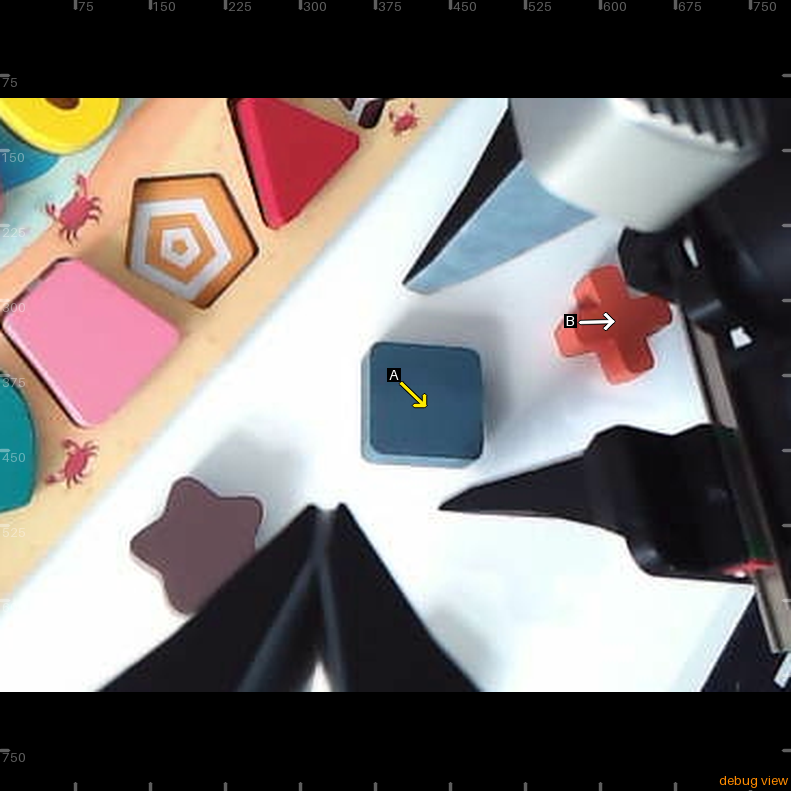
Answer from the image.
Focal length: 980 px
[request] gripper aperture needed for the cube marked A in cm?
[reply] 3.5 centimetres
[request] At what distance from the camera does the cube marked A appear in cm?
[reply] 26.6 centimetres
